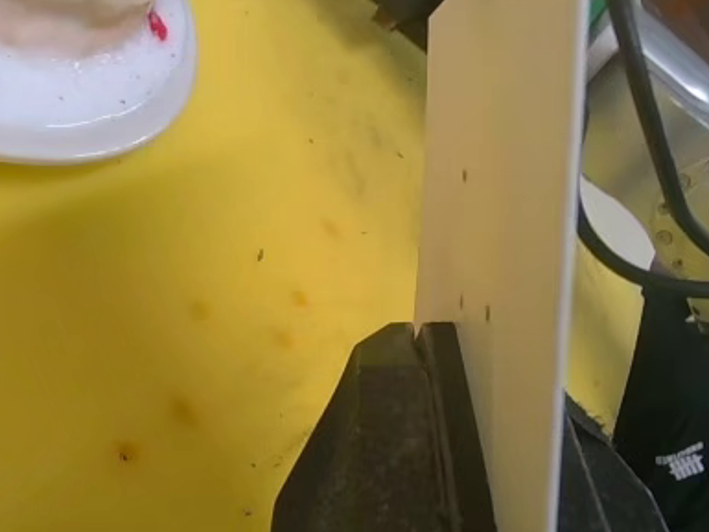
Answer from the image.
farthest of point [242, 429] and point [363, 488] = point [242, 429]
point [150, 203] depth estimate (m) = 0.16
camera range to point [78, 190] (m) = 0.15
